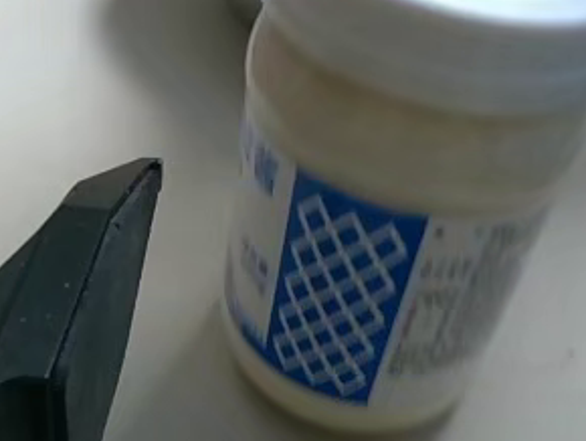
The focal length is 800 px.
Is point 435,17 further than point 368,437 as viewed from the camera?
No

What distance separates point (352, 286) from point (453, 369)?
0.106 feet

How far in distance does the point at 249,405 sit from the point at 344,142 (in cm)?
7.1

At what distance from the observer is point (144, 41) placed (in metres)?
0.260

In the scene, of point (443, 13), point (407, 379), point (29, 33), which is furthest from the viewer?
point (29, 33)

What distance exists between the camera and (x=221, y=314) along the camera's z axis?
7.22 inches

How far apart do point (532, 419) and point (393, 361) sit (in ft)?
0.166

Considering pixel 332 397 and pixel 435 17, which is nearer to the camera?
pixel 435 17

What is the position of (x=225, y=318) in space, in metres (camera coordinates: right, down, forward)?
(-0.014, 0.021, 0.175)

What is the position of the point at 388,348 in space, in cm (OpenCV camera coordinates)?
(1.7, 2.3, 14.5)

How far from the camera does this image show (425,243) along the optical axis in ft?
0.421

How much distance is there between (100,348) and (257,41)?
64 mm

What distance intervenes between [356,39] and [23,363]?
63 mm

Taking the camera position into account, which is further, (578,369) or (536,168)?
(578,369)

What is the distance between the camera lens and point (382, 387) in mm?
153

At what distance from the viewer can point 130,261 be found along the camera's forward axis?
10.1 cm

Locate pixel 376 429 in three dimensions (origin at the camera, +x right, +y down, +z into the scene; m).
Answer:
(0.017, 0.042, 0.163)

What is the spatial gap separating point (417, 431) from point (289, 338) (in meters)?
0.041

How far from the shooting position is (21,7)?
266 mm

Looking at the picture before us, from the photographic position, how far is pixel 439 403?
16.2 cm

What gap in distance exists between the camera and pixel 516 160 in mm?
120

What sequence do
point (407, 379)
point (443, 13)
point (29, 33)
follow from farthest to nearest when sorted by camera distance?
point (29, 33), point (407, 379), point (443, 13)

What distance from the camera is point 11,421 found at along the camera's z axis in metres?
0.072
